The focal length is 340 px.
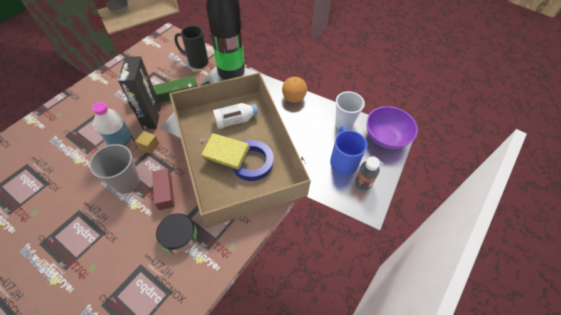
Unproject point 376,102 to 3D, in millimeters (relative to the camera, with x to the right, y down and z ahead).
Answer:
(610, -347, 2138)

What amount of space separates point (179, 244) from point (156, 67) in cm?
62.0

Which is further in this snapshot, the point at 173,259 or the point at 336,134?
the point at 336,134

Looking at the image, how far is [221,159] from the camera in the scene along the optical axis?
2.741 feet

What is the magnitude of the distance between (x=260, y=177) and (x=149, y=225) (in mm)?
287

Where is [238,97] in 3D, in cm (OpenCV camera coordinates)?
(-12.5, -18.0, 101.3)

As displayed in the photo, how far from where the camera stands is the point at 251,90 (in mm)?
1014

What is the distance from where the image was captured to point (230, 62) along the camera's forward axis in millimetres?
996

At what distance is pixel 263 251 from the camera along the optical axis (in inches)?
62.96

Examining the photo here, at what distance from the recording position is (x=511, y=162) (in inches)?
25.75

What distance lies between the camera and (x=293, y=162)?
0.87 m

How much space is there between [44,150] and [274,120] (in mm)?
619

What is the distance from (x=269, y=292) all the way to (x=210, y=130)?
88.9 cm

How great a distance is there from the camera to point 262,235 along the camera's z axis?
0.79 m

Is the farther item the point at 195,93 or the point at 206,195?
the point at 195,93

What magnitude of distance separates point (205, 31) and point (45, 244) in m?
2.06

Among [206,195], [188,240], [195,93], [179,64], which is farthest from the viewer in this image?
[179,64]

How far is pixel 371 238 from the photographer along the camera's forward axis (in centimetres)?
164.8

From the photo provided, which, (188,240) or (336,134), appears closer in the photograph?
(188,240)

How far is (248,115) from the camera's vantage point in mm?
930

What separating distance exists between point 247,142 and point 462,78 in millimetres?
1975

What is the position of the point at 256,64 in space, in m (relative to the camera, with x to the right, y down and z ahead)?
(-0.165, -0.640, 2.306)

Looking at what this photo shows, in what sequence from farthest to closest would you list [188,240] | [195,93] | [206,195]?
1. [195,93]
2. [206,195]
3. [188,240]
